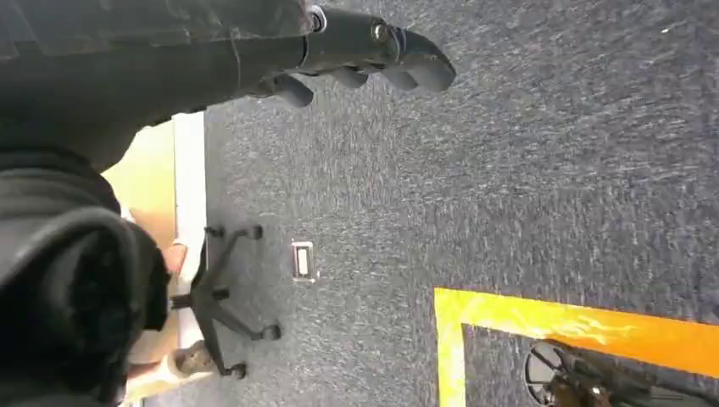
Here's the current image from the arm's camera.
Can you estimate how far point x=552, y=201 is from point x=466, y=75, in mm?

Around 218 millimetres.

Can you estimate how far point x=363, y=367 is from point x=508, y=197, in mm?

Around 434 millimetres.

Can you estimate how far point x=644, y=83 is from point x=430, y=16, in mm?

Around 319 millimetres.

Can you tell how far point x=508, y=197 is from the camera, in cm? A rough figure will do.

Somewhere near 49 centimetres.

